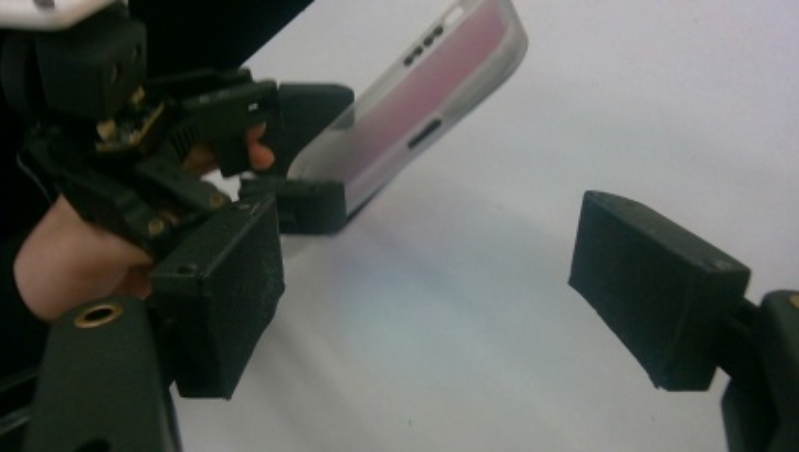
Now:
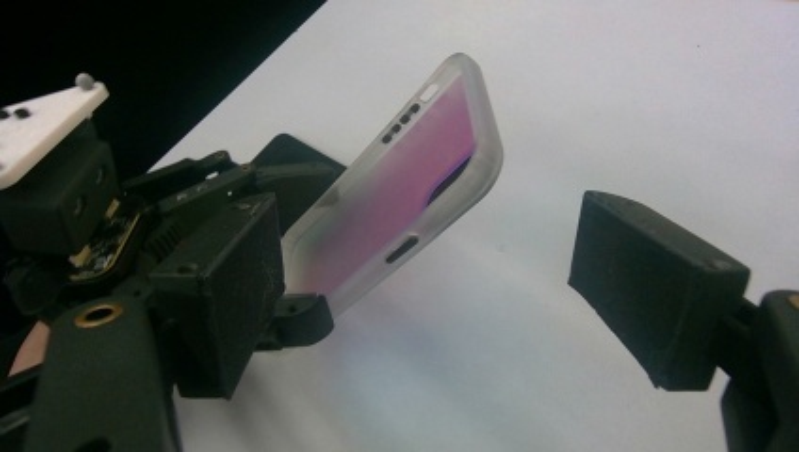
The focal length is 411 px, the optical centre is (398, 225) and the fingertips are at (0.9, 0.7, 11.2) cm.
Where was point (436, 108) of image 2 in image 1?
[459, 31]
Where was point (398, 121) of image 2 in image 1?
[421, 43]
